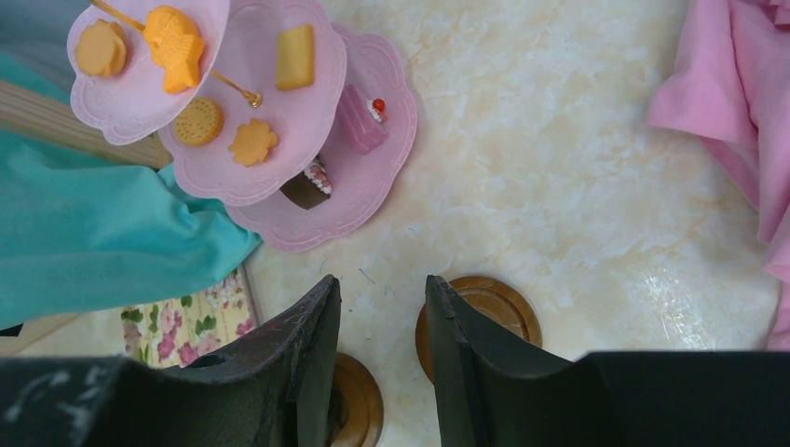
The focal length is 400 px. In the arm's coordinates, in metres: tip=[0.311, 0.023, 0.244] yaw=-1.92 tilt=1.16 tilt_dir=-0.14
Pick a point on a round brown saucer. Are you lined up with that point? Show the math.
Round brown saucer: at (492, 297)
Going straight down, the gripper lands at: (499, 306)
Gap right in the image ≈ -0.006 m
Gap up in the image ≈ 0.007 m
Image right, in the arm's axes = (cos(yaw), sin(yaw)) = (cos(-1.92), sin(-1.92)) = (-0.342, -0.940)
Image up, in the arm's axes = (-sin(yaw), cos(yaw)) = (0.940, -0.342)
Move = gap right * image right + gap up * image up = -0.006 * (-0.342, -0.940) + 0.007 * (0.940, -0.342) = (0.009, 0.003) m
New position = tip + move = (0.311, 0.023) + (0.009, 0.003) = (0.320, 0.026) m
Distance to move = sqrt(0.009^2 + 0.003^2) = 0.009 m
Lined up (within 0.02 m)? 0.009 < 0.02, so yes
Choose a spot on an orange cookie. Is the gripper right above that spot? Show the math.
Orange cookie: at (251, 146)
Going straight down, the gripper lands at: (499, 306)
Gap right in the image ≈ -0.180 m
Gap up in the image ≈ 0.133 m
Image right, in the arm's axes = (cos(yaw), sin(yaw)) = (cos(-1.92), sin(-1.92)) = (-0.342, -0.940)
Image up, in the arm's axes = (-sin(yaw), cos(yaw)) = (0.940, -0.342)
Move = gap right * image right + gap up * image up = -0.180 * (-0.342, -0.940) + 0.133 * (0.940, -0.342) = (0.187, 0.124) m
New position = tip + move = (0.311, 0.023) + (0.187, 0.124) = (0.498, 0.147) m
Distance to move = sqrt(0.187^2 + 0.124^2) = 0.224 m
Lined up (within 0.02 m)? 0.224 >= 0.02, so no
